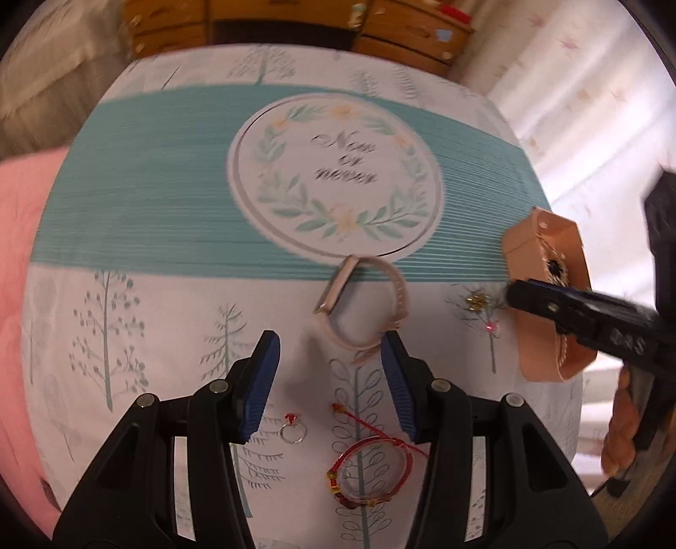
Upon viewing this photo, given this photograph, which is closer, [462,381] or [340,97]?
[462,381]

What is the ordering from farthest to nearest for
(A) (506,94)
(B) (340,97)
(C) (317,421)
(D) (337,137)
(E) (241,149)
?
(A) (506,94) → (B) (340,97) → (D) (337,137) → (E) (241,149) → (C) (317,421)

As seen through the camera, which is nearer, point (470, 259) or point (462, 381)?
point (462, 381)

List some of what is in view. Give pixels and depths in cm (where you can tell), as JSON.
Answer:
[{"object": "silver ring", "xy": [293, 430]}, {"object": "red cord bracelet", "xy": [369, 472]}, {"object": "pale pink smartwatch", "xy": [363, 308], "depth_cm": 18.3}, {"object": "floral curtain", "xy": [592, 85]}, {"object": "pink bed", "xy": [16, 220]}]

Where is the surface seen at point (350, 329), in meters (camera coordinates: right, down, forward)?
(0.013, 0.044, 0.176)

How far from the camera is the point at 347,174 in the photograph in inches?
8.57

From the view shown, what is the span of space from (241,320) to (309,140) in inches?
6.68

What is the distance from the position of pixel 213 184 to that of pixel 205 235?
46mm

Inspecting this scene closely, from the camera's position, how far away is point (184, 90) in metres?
0.220

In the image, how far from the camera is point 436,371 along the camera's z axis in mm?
178

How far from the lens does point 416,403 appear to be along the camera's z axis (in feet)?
0.221

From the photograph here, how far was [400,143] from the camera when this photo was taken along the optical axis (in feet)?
0.811

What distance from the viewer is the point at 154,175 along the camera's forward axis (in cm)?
18.1

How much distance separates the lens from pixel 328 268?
187 mm

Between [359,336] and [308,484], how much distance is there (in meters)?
0.117

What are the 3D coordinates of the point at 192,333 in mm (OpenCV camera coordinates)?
(-94, 46, 152)

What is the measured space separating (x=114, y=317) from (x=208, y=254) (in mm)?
92

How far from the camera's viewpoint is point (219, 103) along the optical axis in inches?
8.67
